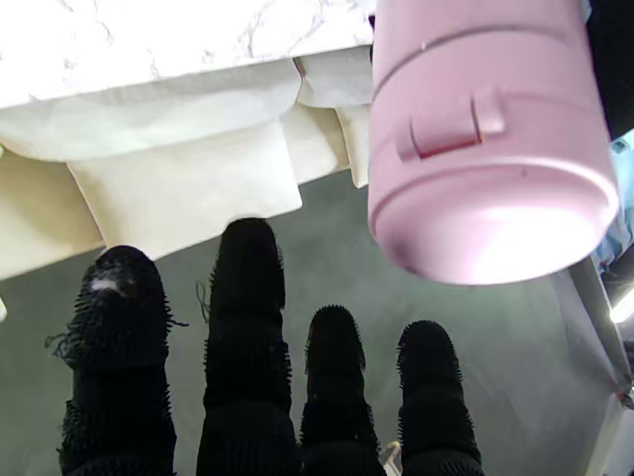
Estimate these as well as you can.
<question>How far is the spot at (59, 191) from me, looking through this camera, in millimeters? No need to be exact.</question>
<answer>517 mm</answer>
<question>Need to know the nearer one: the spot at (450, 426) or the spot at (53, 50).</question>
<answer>the spot at (450, 426)</answer>
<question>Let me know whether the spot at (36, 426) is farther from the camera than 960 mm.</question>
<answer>no</answer>
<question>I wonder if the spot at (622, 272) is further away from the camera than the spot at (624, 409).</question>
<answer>yes</answer>
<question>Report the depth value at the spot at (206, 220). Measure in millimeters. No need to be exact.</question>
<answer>618 mm</answer>
